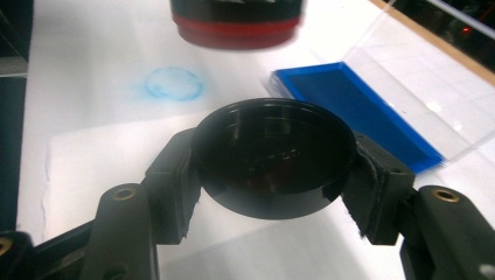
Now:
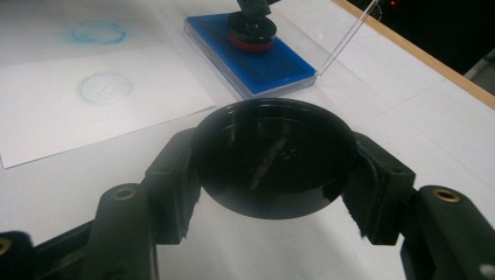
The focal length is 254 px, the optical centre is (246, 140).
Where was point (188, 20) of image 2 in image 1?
[277, 73]
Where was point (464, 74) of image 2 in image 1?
out of view
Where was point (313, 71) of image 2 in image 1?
[441, 158]
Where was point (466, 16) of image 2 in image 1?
out of view
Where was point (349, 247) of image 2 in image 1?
out of view
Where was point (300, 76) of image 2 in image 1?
[425, 165]
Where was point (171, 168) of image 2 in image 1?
on the gripper
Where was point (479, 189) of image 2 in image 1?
out of view
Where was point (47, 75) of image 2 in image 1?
[114, 145]
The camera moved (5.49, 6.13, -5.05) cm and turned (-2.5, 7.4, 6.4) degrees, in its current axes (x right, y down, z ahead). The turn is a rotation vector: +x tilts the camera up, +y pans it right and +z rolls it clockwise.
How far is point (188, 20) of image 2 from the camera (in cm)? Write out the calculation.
In image 1: (277, 73)
Lens distortion: small
Corrected for the turn = (277, 73) rotated by (2.5, -7.4, -6.4) degrees = (236, 60)
Parallax in x = 236 - 188 = 48 px
Pixels from centre = 236 - 246 = -10 px
Depth = (focal length * move right - pixels from centre * move ahead) / parallax = (254 * 5.49 - (-10) * (-5.05)) / 48 = (1394.46 - 50.5) / 48 = 1343.96 / 48 = 28.0 cm
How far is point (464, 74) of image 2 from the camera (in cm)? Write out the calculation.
In image 1: out of view, so can't triangulate
Estimated depth ≈ 136.6 cm
